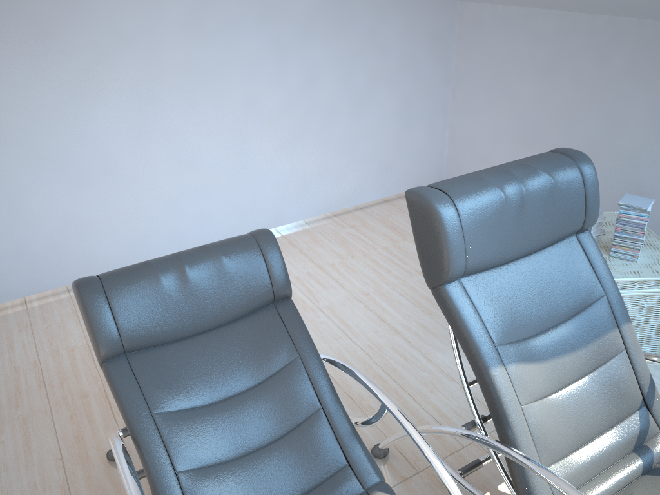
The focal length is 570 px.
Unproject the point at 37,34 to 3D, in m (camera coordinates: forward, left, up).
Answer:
(3.02, 1.55, 1.13)

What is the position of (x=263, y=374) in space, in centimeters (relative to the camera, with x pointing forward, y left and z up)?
(202, 24, -45)

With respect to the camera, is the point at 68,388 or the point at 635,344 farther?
the point at 68,388

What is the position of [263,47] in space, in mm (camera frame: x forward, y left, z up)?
(3695, 427, 1294)

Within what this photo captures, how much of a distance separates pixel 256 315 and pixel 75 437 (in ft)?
3.75

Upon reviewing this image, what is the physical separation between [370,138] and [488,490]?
9.30 ft

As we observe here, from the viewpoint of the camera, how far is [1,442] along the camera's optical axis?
2.56 meters

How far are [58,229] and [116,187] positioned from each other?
1.40 feet

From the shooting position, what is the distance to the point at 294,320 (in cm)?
214

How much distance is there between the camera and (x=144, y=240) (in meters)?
3.80

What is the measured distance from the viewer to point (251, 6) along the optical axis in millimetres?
3545

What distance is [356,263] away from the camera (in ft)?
12.7

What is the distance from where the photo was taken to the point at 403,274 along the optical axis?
3.74m

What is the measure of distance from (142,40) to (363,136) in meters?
1.76

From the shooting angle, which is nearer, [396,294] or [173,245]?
[396,294]

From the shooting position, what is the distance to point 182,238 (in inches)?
155

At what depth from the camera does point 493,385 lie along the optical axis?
68.6 inches

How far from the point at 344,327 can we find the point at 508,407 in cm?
158

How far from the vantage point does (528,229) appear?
1918 millimetres

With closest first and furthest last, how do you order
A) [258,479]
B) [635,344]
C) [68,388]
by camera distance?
[258,479]
[635,344]
[68,388]

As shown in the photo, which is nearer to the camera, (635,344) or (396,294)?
(635,344)

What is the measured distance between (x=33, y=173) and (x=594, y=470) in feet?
10.3

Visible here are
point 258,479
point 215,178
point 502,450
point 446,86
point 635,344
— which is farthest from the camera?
point 446,86
